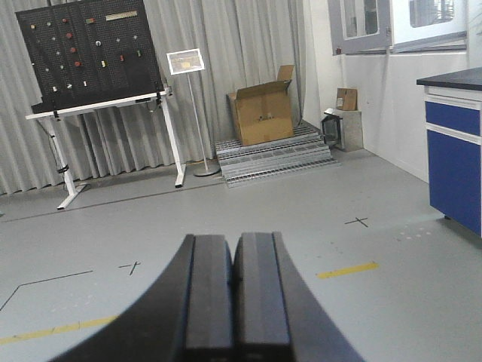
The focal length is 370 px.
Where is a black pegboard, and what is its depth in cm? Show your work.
Position in the image: (89, 46)
Edge pixels: (31, 63), (151, 41)
Size in pixels = sqrt((151 - 31)^2 + (63 - 41)^2) = 122 px
Physical size: about 97.9 cm
Distance = focal length * physical size / size in pixels = 370 * 97.9 / 122 = 296.9 cm
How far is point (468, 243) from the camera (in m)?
1.776
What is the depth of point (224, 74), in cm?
387.2
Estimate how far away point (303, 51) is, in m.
3.812
